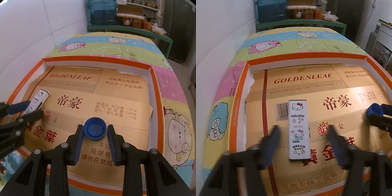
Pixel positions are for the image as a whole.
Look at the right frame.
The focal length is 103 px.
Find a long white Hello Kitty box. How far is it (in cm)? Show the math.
Position in the image: (299, 129)
Opposite edges: (287, 130), (308, 129)
Span in pixels = √((308 − 287)² + (130 − 129)²) = 21 px
True span ≈ 2.4 cm
Depth = focal length × true span / span in pixels = 103 × 2.4 / 21 = 11.8 cm
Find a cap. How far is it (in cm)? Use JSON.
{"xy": [375, 110], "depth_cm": 14.2}
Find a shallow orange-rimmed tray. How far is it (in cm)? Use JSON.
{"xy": [305, 56], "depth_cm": 20.3}
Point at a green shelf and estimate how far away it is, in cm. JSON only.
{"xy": [302, 21], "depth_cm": 66.3}
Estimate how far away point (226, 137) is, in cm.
11.2
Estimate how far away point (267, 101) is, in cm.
14.9
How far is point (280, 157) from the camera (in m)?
0.106
